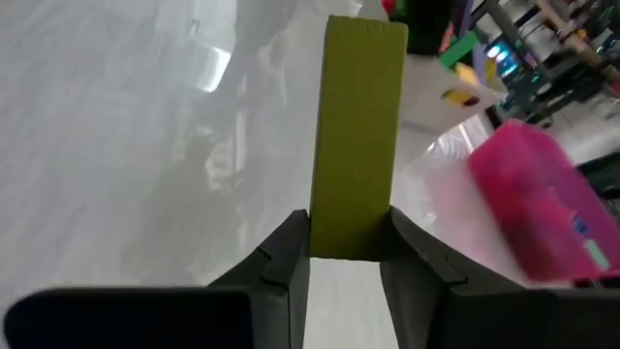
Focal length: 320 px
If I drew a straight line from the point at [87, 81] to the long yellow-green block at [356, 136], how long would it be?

about 7.7 in

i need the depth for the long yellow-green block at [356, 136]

about 3.7 in

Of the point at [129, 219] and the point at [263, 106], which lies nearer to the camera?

the point at [129, 219]

